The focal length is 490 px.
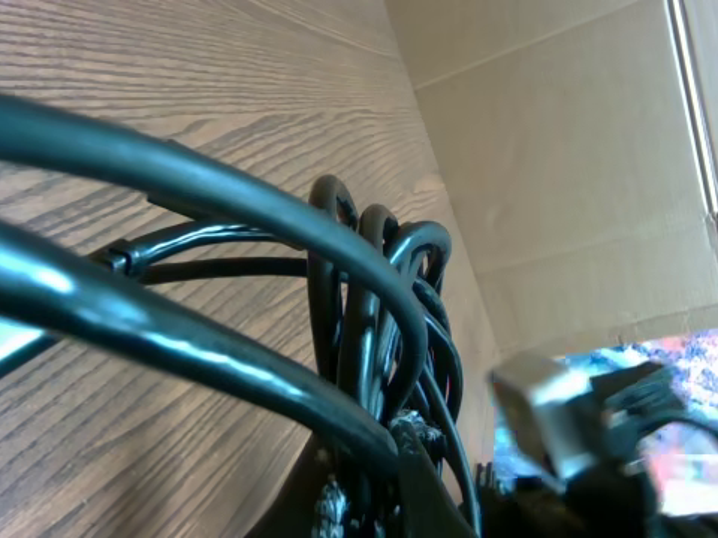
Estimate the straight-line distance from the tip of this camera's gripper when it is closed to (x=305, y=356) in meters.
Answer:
0.243

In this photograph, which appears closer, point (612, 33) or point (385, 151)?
point (385, 151)

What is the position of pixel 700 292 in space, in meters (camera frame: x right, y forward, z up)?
(0.623, 0.858, -0.042)

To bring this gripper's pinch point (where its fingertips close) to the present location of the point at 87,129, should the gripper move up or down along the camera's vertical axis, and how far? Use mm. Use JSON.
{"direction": "up", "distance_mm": 47}

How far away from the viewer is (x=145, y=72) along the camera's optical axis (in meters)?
0.262

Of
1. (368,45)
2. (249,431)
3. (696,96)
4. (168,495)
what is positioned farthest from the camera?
(696,96)

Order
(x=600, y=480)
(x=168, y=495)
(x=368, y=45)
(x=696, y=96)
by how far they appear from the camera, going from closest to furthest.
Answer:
(x=600, y=480), (x=168, y=495), (x=368, y=45), (x=696, y=96)

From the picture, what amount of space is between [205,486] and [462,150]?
2.621 feet

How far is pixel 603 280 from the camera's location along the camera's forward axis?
903mm

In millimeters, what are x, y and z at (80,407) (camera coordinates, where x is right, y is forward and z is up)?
(-104, 183, -51)

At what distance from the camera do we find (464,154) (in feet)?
2.979

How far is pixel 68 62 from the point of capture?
0.219m

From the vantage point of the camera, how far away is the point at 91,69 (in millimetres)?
230

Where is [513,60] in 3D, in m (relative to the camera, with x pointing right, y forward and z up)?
(0.270, 0.834, 0.363)

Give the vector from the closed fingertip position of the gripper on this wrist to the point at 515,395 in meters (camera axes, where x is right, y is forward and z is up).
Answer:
(0.057, 0.087, -0.014)

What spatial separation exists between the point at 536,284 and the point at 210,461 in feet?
2.713

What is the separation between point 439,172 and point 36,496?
0.840 meters

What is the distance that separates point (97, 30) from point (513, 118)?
2.492 ft

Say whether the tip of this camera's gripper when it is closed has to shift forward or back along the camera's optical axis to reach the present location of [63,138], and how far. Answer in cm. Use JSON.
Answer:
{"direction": "back", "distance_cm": 5.0}

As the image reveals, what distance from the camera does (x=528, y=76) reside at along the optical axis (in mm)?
835

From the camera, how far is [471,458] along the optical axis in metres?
0.626

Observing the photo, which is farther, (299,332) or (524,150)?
(524,150)

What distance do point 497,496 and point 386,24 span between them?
81.6 centimetres

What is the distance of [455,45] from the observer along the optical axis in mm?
858

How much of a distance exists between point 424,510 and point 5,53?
0.228m

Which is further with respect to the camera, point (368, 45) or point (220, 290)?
point (368, 45)

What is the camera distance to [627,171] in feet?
2.730
